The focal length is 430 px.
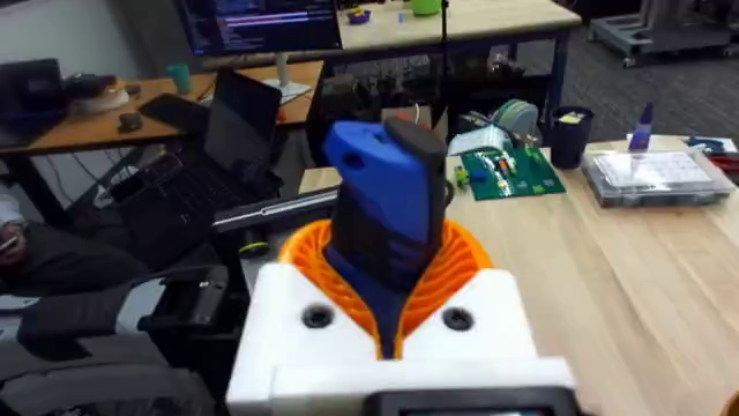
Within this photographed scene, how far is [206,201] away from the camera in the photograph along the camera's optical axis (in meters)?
0.859

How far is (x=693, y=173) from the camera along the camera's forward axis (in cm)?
74.6

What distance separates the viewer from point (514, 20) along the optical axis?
2.335 m

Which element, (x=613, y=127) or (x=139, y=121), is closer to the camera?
(x=139, y=121)

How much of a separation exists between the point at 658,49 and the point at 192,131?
14.931 feet

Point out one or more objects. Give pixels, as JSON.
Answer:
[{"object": "screwdriver", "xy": [387, 197]}]

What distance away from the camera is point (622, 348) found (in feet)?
1.656

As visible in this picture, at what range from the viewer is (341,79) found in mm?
3023

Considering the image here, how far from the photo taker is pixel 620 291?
576mm

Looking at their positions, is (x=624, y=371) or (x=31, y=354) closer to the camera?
(x=31, y=354)

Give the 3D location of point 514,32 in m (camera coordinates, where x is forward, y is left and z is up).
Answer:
(2.256, -0.734, 0.890)

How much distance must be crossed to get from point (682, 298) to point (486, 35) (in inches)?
77.83

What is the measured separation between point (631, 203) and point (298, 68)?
148.0 centimetres

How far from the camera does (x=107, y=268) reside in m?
1.404

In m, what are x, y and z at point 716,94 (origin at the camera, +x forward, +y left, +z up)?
(3.587, -2.860, 0.898)

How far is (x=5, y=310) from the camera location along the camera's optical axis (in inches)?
14.89

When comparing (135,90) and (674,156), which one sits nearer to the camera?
(674,156)

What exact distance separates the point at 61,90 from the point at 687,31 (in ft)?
17.774
